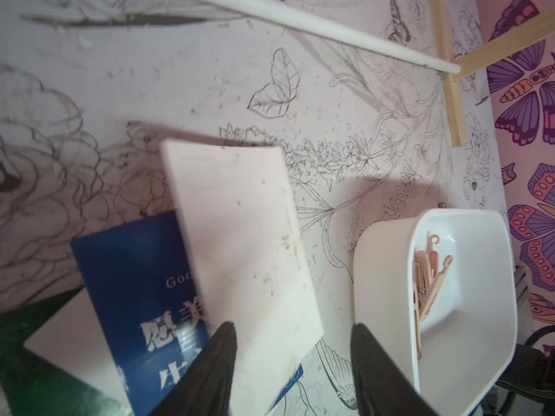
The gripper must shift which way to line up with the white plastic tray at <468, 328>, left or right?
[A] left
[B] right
B
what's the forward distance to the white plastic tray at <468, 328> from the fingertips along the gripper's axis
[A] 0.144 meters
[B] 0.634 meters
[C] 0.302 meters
A
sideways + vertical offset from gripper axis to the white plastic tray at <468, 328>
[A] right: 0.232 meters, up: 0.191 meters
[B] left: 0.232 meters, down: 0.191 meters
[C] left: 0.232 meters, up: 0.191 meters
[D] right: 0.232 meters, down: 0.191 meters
D
